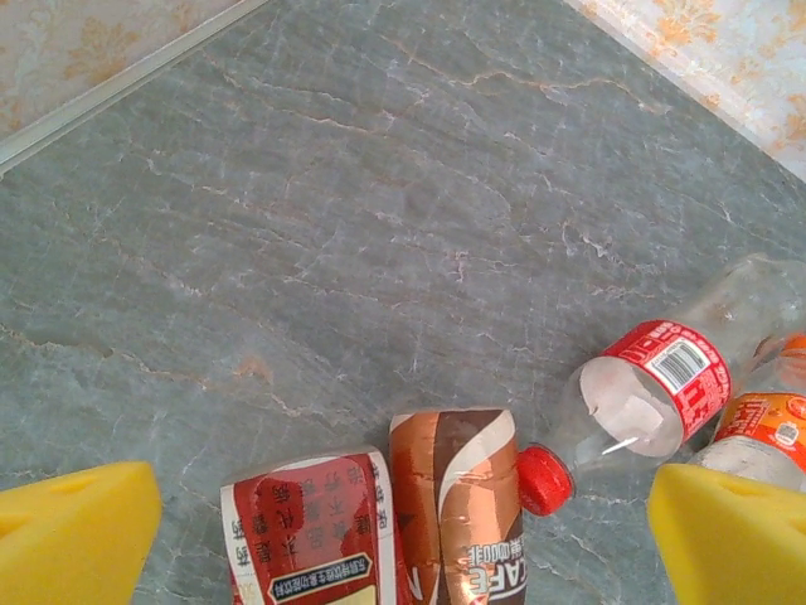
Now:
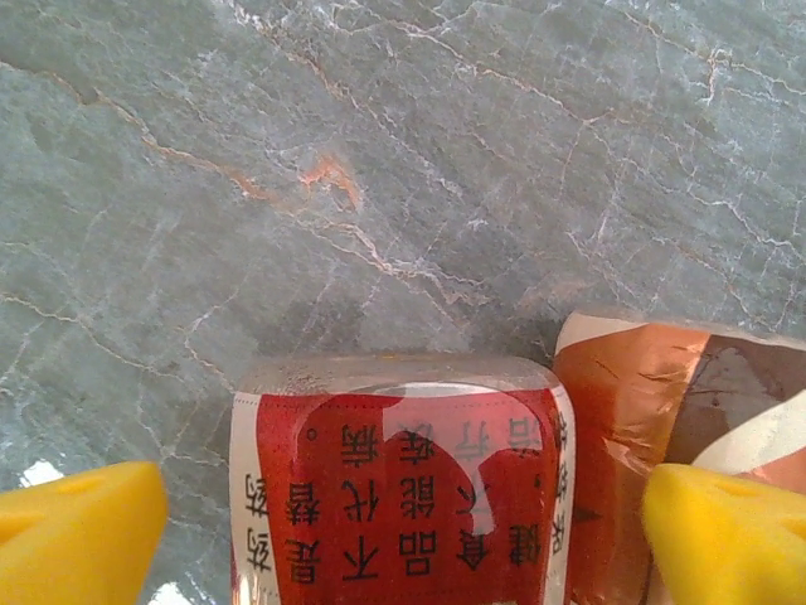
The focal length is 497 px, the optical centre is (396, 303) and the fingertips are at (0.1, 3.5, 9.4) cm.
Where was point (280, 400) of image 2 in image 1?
[243, 483]
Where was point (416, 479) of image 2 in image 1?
[309, 504]
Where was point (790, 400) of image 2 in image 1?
[480, 432]
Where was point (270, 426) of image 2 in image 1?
[240, 496]
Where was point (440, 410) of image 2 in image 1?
[314, 471]
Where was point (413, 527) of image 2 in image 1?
[311, 526]
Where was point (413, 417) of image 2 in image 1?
[303, 476]
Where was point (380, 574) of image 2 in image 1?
[299, 550]
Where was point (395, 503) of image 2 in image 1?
[301, 516]
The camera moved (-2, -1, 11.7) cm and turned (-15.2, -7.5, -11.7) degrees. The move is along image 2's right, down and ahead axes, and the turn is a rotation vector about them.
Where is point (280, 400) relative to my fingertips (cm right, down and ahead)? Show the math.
In image 1: (243, 483)
Lens distortion: small
Corrected for the turn = (243, 483) rotated by (15.2, 7.5, 11.7) degrees = (300, 316)
Parallax in y = 316 - 400 = -84 px
Pixels from centre = 316 - 303 = 13 px
Depth = (focal length * move down - pixels from centre * move ahead) / parallax = (497 * (-1) - 13 * 11.7) / (-84) = (-497 - 152.1) / (-84) = -649.1 / (-84) = 7.7 cm
Right of the camera = (x - centre x) * depth / focal length = (280 - 396) * 7.7 / 497 = -1.8 cm
Down from the camera = (y - centre y) * depth / focal length = (400 - 303) * 7.7 / 497 = 1.5 cm
From the fingertips = (right, down, depth) - fingertips = (-1.8, 1.5, 7.7) - (0.1, 3.5, 9.4) = (-1.9, -2.0, -1.7) cm
Would the fingertips close on that exact spot? no
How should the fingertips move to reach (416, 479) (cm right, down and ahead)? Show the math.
In image 1: (309, 504)
Lens distortion: small
Corrected for the turn = (309, 504) rotated by (15.2, 7.5, 11.7) degrees = (355, 348)
Parallax in y = 348 - 479 = -131 px
Pixels from centre = 348 - 303 = 45 px
Depth = (focal length * move down - pixels from centre * move ahead) / parallax = (497 * (-1) - 45 * 11.7) / (-131) = (-497 - 526.5) / (-131) = -1023.5 / (-131) = 7.8 cm
Right of the camera = (x - centre x) * depth / focal length = (416 - 396) * 7.8 / 497 = 0.3 cm
Down from the camera = (y - centre y) * depth / focal length = (479 - 303) * 7.8 / 497 = 2.8 cm
From the fingertips = (right, down, depth) - fingertips = (0.3, 2.8, 7.8) - (0.1, 3.5, 9.4) = (0.2, -0.7, -1.6) cm
Would the fingertips close on that exact spot? maybe
